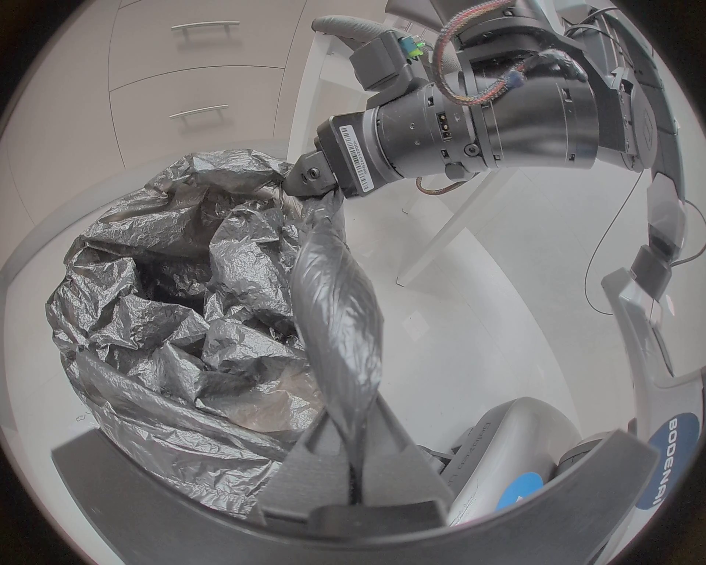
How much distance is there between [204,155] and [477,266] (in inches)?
35.73

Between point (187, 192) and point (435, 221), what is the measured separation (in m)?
0.870

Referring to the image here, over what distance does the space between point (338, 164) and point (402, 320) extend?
414 millimetres

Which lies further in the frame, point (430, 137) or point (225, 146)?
point (225, 146)

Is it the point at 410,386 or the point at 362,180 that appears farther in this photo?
the point at 410,386

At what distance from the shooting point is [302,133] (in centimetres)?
26.2

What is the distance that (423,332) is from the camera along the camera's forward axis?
18.04 inches

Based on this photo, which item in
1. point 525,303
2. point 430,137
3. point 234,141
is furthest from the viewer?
point 525,303

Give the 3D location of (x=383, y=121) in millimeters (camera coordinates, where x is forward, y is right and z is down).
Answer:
(88, 18, -91)

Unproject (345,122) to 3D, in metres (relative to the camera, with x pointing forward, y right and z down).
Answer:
(0.088, -0.004, -0.090)

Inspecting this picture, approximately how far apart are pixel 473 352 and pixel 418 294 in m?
0.247

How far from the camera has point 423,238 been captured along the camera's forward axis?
67.9 centimetres

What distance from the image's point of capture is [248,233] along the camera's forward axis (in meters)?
0.114

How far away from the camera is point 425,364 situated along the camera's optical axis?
0.413m

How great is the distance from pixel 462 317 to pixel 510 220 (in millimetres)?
605

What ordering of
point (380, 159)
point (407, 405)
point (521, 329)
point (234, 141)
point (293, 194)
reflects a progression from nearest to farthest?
point (380, 159) < point (293, 194) < point (407, 405) < point (234, 141) < point (521, 329)

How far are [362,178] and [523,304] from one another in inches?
43.11

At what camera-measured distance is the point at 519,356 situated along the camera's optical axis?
55.0 centimetres

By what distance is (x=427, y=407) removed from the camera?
35.7 centimetres

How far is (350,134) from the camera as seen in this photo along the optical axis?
91mm

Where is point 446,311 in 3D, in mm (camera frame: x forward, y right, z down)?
(528, 282, 89)

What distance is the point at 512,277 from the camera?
799 mm

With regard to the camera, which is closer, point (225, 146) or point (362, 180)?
point (362, 180)
